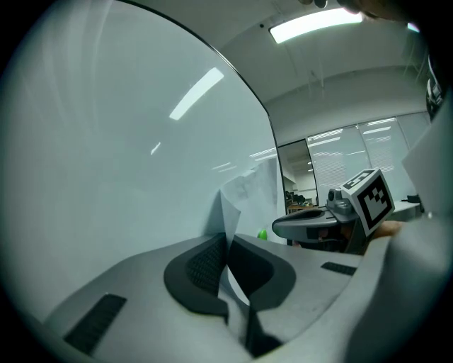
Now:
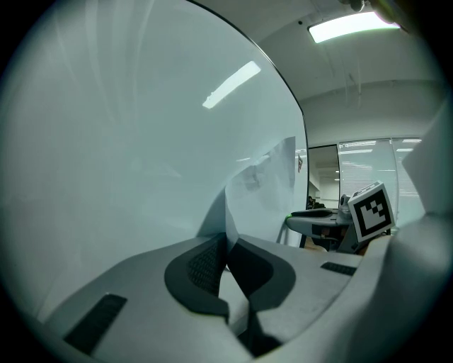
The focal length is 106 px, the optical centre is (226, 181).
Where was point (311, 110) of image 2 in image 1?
[276, 110]
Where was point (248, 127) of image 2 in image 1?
[180, 144]
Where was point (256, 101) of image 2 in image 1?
[198, 102]
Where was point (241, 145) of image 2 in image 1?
[167, 177]
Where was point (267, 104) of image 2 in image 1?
[218, 105]
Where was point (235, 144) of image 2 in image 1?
[153, 179]
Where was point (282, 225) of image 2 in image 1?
hidden
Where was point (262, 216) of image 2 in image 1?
hidden
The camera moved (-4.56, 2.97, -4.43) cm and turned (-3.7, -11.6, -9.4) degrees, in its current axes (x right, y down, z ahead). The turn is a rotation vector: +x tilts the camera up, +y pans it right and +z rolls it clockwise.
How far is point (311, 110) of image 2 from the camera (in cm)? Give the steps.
Match in image 1: (276, 110)
Lens distortion: too large to triangulate
Depth by eye ~ 177.5 cm
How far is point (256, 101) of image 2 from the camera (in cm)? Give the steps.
Match in image 1: (198, 102)
Lens distortion: too large to triangulate
Depth by eye ~ 14.9 cm
